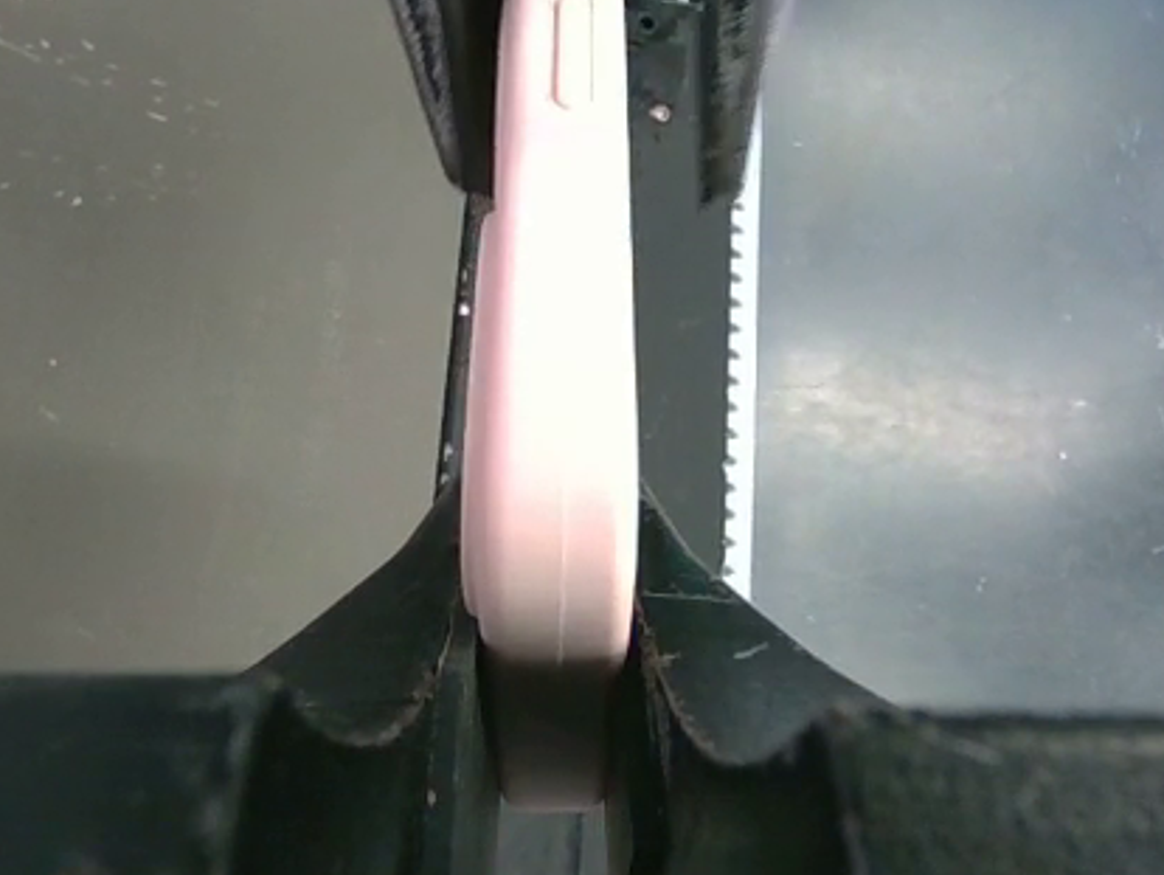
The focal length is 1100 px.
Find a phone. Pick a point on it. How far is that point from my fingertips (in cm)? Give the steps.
Where the fingertips would meet: pixel (552, 492), depth ≈ 14.9 cm
Phone: pixel (560, 378), depth ≈ 8.6 cm
Ahead = object depth - fingertip depth = 8.6 - 14.9 = -6.3 cm
Right of the fingertips ≈ 0.0 cm
Down from the fingertips ≈ -1.7 cm
Distance = √(ahead² + right² + down²) = √((-6.3)² + 0.0² + (-1.7)²) = 6.5 cm
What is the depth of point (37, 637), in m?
0.327
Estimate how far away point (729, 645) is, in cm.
8.5
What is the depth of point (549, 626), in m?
0.083
